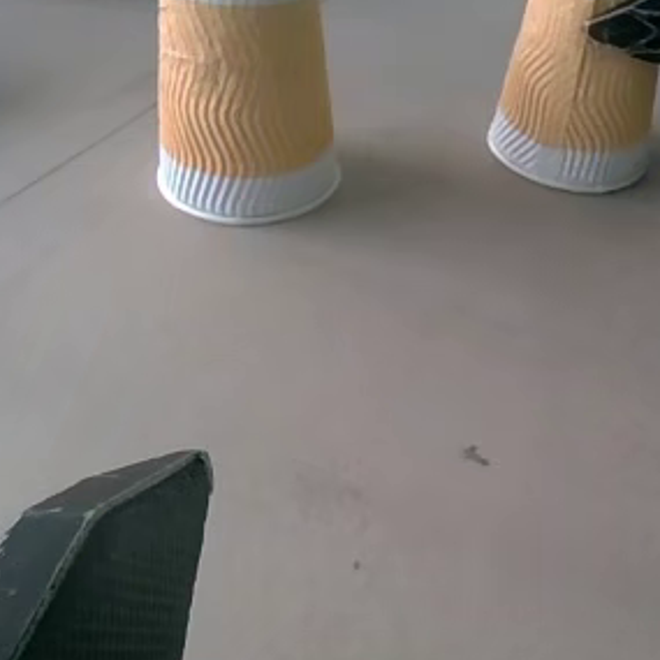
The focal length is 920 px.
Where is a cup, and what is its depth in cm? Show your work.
Pixel: (246, 156)
Edges: (158, 81), (327, 81)
Size in pixels = 327 - 158 = 169 px
Actual size ~ 6.1 cm
Distance from the camera = focal length * actual size / size in pixels = 920 * 6.1 / 169 = 33.2 cm
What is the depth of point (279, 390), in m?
0.28
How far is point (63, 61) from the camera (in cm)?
43.1
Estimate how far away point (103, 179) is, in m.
0.36
